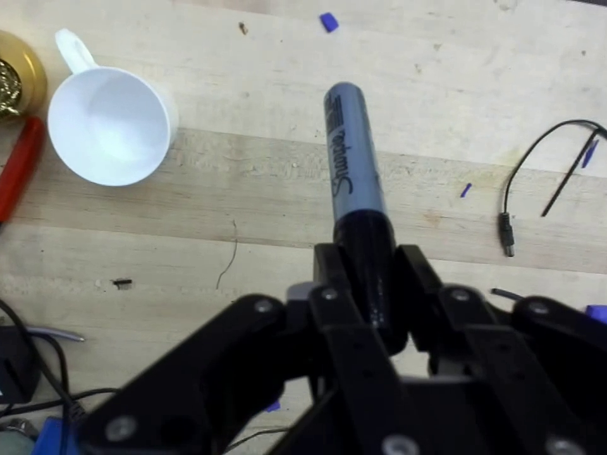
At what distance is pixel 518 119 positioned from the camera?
0.40 m

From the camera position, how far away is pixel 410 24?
0.37 metres

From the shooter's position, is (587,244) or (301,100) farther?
(587,244)

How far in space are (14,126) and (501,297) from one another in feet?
1.48

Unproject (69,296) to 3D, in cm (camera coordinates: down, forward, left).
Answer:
(6.0, 39.6, 20.4)

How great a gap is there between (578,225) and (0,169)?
50.5 cm

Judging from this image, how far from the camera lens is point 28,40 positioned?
0.33 meters

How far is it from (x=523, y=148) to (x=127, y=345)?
1.296ft

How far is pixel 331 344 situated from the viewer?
9.7cm

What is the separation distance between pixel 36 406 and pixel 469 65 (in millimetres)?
485

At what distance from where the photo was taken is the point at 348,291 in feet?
0.43

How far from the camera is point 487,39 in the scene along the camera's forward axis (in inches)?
14.96

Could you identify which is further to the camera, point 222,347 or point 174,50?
point 174,50

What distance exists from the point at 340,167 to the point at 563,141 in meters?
0.31

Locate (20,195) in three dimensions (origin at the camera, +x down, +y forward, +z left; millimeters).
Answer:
(-26, 364, 227)

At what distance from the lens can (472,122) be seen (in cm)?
39.9

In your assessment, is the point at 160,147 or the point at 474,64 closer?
the point at 160,147

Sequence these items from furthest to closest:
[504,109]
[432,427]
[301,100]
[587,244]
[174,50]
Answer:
[587,244] > [504,109] > [301,100] > [174,50] > [432,427]

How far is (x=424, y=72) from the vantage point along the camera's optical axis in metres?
0.38

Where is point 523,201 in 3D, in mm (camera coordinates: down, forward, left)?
(-23, 429, -199)

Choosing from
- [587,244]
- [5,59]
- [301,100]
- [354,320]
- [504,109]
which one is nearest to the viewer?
[354,320]

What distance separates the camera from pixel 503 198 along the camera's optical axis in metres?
0.42

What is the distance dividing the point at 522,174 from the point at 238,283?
0.27 metres
